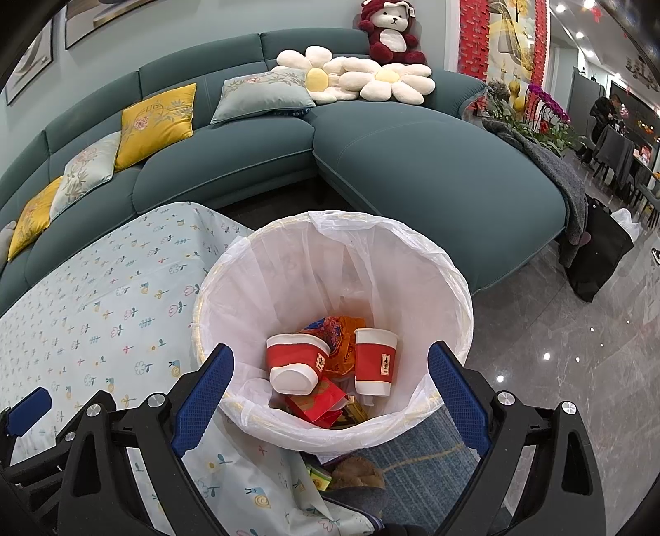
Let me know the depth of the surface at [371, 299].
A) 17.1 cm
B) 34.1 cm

B)

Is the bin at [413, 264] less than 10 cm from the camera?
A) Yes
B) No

B)

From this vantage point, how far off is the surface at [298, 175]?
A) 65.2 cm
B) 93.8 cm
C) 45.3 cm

B)

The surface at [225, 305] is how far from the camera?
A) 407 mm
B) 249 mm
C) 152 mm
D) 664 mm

B)

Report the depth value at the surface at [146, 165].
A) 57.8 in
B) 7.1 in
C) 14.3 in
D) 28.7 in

D)

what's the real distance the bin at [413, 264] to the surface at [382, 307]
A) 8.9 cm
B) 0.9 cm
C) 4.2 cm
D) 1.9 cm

A)

